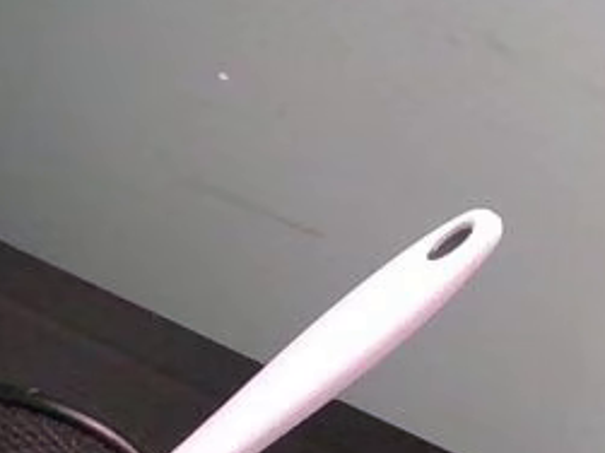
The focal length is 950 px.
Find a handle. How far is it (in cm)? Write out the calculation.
Pixel: (362, 328)
Edges: (224, 405), (260, 450)
Size in the image = √((260 - 224)² + (450 - 405)²) = 58 px
True size ≈ 1.2 cm
Depth = focal length · true size / size in the image = 950 · 1.2 / 58 = 19.7 cm
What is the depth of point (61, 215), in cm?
82.7
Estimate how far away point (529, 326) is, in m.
0.736
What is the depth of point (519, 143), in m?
0.685
